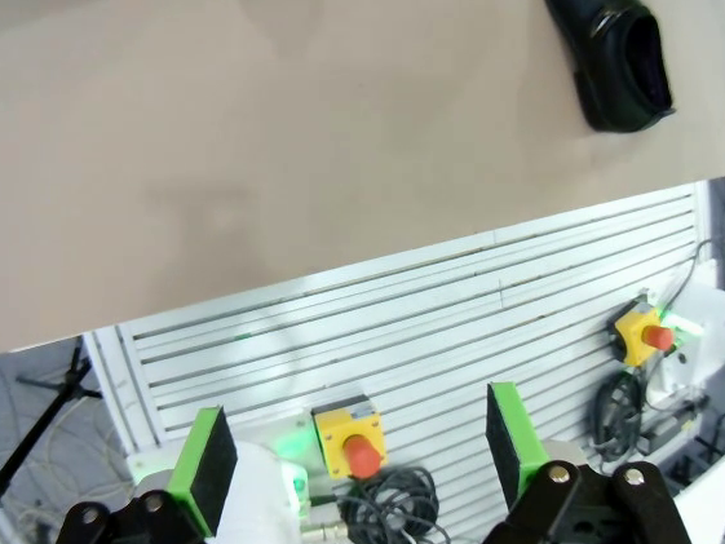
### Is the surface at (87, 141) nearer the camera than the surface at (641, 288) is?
yep

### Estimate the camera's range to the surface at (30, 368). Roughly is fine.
111 cm

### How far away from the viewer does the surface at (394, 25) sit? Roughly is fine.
39 cm

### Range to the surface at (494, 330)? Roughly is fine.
63 cm

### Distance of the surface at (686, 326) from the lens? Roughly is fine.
68 cm

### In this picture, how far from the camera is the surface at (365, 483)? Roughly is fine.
59 cm

